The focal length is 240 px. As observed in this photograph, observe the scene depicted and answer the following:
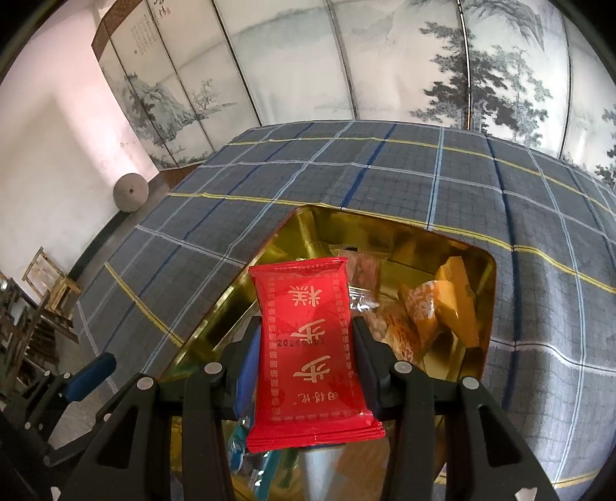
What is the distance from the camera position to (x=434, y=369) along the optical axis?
13.9 cm

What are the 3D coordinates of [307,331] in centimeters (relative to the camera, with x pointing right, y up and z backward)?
(0.1, -3.3, -11.0)

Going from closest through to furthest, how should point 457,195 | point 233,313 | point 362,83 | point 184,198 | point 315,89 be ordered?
point 233,313, point 457,195, point 184,198, point 362,83, point 315,89

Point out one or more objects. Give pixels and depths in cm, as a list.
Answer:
- red snack packet (308,339): 10.8 cm
- gold tin (404,231): 17.2 cm

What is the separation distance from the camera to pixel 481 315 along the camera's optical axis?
128 millimetres

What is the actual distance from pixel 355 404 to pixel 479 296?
128mm

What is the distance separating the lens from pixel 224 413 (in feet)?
0.198

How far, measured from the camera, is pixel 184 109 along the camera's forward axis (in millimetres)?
1149

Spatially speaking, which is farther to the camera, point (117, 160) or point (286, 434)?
point (117, 160)

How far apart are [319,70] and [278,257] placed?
3.212 feet

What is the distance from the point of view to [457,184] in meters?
0.256

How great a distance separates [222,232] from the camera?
306mm

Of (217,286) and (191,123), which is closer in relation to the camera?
(217,286)

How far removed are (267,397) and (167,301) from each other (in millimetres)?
219

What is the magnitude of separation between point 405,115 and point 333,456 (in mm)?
1041

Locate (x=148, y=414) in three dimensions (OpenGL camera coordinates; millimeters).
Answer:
(-47, -46, -48)

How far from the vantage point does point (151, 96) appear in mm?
1092

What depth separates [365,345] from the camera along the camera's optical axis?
9.0 centimetres
